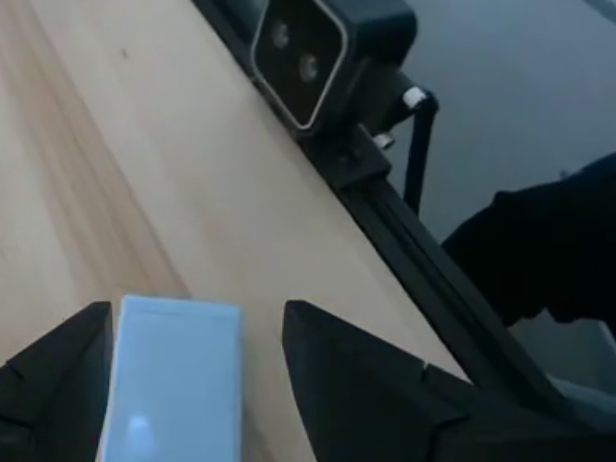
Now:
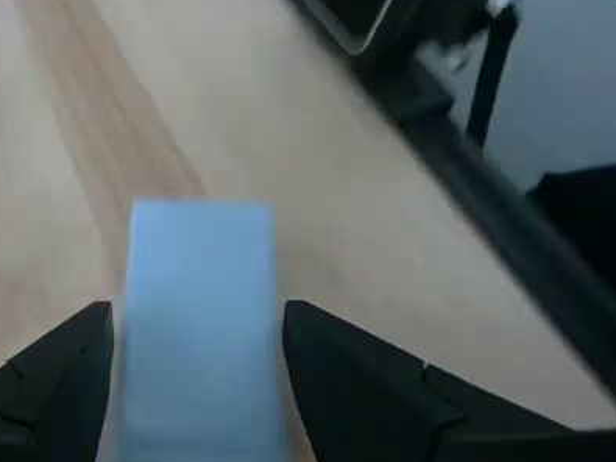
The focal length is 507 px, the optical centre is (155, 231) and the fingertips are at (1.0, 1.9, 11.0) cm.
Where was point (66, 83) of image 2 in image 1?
[51, 162]
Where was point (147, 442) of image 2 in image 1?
out of view
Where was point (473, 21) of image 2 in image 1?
[395, 109]
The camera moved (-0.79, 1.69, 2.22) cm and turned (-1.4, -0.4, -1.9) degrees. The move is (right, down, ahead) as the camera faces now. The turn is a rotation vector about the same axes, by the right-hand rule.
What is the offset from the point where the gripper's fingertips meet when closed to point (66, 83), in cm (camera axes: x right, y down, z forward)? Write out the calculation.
Match in image 1: (51, 162)
Lens distortion: small
Corrected for the turn = (51, 162) rotated by (1.4, 0.4, 1.9) degrees = (57, 146)
Shift in y = 146 - 83 = 63 px
Pixels from centre = 146 - 231 = -85 px
Depth = (focal length · move down - pixels from centre · move ahead) / shift = (507 · 1.69 - (-85) · 2.22) / 63 = (856.83 - (-188.7)) / 63 = 1045.53 / 63 = 16.6 cm
Right of the camera = (x - centre x) · depth / focal length = (66 - 155) · 16.6 / 507 = -2.9 cm
Down from the camera = (y - centre y) · depth / focal length = (83 - 231) · 16.6 / 507 = -4.8 cm
Offset = (right, down, depth) - fingertips = (-2.9, -4.8, 16.6) - (1.0, 1.9, 11.0) = (-3.9, -6.7, 5.6) cm
Is that point where the fingertips would close? no
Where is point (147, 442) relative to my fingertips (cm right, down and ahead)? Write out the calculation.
Match in image 1: out of view, so can't triangulate
Estimated depth ≈ 9.9 cm
Right of the camera = (x - centre x) · depth / focal length = (147 - 155) · 9.9 / 507 = -0.2 cm
Down from the camera = (y - centre y) · depth / focal length = (442 - 231) · 9.9 / 507 = 4.1 cm
Offset = (right, down, depth) - fingertips = (-0.2, 4.1, 9.9) - (1.0, 1.9, 11.0) = (-1.2, 2.2, -1.1) cm
Is that point where the fingertips would close? maybe
